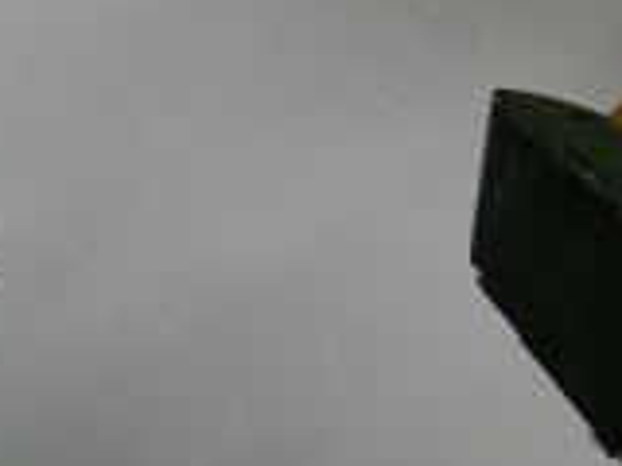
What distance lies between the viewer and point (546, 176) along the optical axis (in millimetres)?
94

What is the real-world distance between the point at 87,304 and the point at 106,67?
2.79 inches

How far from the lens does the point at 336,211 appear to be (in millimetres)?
200

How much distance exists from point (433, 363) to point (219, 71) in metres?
0.092

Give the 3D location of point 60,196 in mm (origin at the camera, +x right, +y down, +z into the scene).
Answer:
(-56, -8, 182)

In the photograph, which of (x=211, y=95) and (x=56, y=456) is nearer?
(x=56, y=456)

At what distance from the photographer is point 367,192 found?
0.206 meters

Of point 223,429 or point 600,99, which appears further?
point 600,99

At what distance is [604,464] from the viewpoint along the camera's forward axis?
17.9 centimetres

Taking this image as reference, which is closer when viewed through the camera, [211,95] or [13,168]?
[13,168]

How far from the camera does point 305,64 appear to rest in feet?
0.755

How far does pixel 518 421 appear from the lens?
179 millimetres

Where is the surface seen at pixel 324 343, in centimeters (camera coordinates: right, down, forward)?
(0.2, 2.2, 17.8)

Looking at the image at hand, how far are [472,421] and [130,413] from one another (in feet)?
0.220

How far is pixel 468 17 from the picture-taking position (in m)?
0.262

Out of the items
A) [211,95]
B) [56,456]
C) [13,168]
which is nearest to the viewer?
[56,456]

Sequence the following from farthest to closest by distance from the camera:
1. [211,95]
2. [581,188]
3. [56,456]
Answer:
[211,95], [56,456], [581,188]

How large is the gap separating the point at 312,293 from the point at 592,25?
148 millimetres

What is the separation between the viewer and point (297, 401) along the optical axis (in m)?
0.168

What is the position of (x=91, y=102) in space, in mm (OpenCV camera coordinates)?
(-54, -32, 201)

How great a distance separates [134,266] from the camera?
0.176m

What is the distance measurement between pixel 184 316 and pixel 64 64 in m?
0.078

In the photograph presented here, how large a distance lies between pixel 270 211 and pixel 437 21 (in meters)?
0.097
